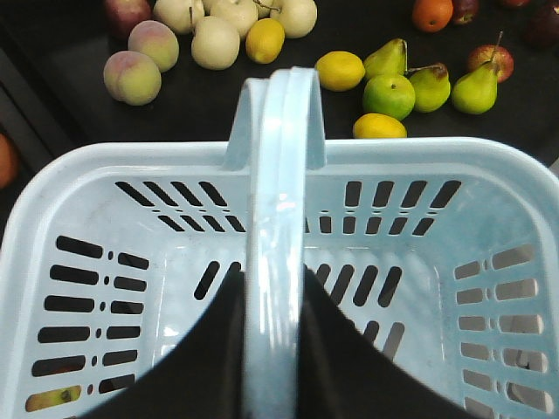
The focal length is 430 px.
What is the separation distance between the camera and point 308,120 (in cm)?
11.0

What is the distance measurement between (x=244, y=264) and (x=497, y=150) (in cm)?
21.2

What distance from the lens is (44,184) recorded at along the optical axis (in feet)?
0.737

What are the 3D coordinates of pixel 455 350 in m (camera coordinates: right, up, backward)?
(0.122, -0.105, -0.291)

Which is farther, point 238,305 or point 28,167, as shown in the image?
point 28,167

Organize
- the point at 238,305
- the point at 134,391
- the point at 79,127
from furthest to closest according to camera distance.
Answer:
the point at 79,127 > the point at 238,305 > the point at 134,391

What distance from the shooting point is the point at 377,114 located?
2.130 ft

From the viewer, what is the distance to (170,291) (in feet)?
1.102

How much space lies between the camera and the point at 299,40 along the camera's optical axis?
790 millimetres

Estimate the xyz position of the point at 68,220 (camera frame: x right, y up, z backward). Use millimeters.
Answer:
(-113, -15, -240)

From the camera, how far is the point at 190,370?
0.074 m

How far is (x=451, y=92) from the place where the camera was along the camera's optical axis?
0.759 m

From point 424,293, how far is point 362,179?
5.38 inches

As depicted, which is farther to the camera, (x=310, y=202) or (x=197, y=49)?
(x=197, y=49)

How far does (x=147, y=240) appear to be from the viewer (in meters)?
0.311

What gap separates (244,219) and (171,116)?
38.8 centimetres

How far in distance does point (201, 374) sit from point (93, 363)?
23.1 centimetres

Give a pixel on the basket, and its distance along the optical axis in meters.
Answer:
[79,202], 0.241 meters
